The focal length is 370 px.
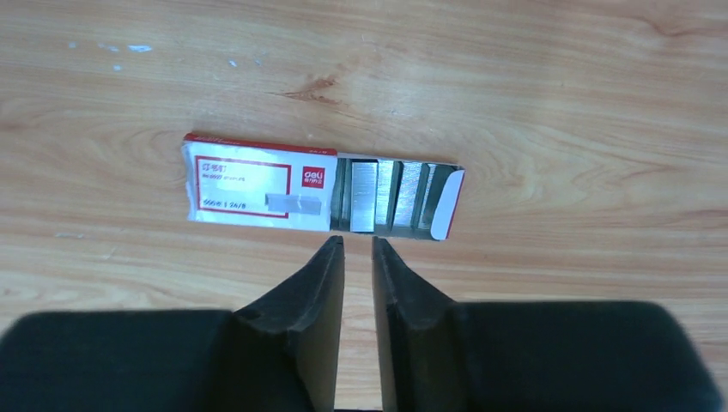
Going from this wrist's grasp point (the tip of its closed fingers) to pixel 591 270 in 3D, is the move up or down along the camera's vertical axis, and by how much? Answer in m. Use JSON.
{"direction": "down", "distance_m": 0.021}

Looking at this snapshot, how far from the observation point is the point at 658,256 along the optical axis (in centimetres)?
21.4

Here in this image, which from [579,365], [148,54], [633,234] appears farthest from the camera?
[633,234]

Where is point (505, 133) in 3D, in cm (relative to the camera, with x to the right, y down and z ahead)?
(7.0, -3.4, 17.9)

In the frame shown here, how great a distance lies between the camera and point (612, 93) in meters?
0.174

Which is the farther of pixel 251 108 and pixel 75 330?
pixel 251 108

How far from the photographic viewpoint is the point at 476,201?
0.192 meters

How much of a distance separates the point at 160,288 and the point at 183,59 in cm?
12.1

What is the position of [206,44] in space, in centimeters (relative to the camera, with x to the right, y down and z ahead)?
(-6.5, -6.8, 15.5)

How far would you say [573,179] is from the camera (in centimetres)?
19.1

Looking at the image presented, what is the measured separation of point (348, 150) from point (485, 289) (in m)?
0.116

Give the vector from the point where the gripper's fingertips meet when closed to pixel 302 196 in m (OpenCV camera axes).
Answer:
(-0.021, -0.021, 0.022)

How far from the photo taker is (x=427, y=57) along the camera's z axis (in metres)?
0.163

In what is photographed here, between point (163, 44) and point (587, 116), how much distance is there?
0.645ft

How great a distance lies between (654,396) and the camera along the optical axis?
29mm

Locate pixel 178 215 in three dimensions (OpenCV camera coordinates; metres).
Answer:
(-0.091, 0.005, 0.184)

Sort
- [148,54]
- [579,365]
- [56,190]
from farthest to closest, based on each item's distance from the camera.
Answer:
[56,190] > [148,54] > [579,365]

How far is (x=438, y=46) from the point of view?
0.529ft

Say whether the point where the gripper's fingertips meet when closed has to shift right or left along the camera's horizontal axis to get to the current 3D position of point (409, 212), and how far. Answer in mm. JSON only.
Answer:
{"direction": "right", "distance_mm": 30}

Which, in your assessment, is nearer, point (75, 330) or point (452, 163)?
point (75, 330)

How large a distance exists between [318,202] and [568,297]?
16.4 cm

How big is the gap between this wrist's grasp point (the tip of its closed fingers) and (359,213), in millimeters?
33

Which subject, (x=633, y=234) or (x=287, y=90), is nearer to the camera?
(x=287, y=90)

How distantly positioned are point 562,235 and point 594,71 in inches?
3.39

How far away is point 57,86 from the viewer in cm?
15.7

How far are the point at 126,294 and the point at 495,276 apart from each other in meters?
0.207

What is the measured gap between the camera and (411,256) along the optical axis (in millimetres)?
202
